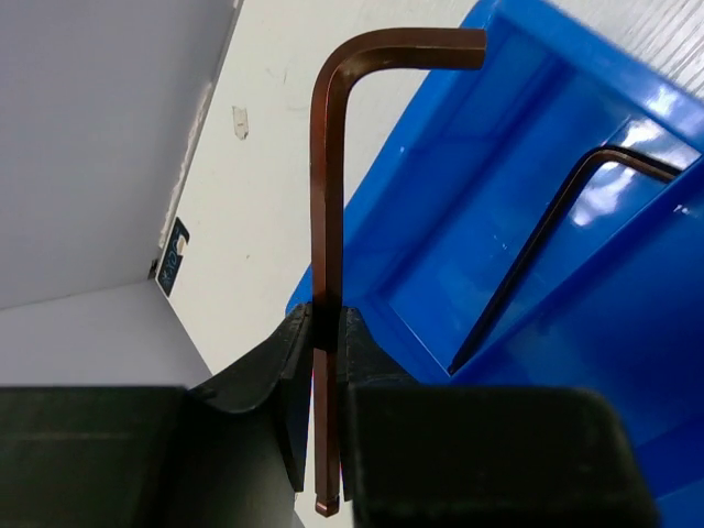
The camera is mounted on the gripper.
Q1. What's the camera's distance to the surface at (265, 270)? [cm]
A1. 40.1 centimetres

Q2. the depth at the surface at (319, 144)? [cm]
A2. 12.2 centimetres

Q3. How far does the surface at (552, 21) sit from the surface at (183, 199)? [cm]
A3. 42.0 centimetres

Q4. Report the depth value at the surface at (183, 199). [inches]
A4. 18.9 inches

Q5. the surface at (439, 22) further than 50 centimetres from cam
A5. nope

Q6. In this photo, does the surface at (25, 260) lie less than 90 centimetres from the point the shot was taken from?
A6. yep

